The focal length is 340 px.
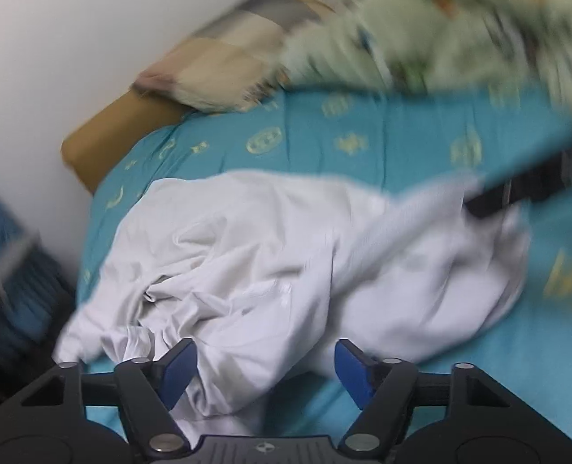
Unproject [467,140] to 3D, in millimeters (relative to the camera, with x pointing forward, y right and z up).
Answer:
(402, 251, 132)

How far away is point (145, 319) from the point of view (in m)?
0.316

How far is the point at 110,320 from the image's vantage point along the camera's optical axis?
0.334 meters

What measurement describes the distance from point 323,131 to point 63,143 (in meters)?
0.933

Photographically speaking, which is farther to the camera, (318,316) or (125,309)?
(125,309)

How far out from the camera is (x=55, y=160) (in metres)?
0.988

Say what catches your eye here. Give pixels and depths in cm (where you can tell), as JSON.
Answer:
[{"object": "crumpled white garment", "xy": [263, 276]}, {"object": "turquoise bedsheet", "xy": [375, 141], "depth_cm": 46.6}]

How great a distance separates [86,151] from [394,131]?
0.924 meters

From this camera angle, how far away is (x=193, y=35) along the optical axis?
935mm

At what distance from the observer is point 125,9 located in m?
0.884

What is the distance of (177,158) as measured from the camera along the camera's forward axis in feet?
2.373

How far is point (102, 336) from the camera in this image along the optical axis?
307 millimetres

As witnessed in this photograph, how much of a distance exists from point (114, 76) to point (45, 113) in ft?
0.927

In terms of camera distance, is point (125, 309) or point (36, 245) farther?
point (36, 245)

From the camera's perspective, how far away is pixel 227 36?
90.2 centimetres

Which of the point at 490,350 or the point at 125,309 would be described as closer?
the point at 490,350

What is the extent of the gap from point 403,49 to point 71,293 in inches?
55.47

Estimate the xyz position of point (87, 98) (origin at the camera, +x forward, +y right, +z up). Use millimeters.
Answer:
(961, -682, 491)
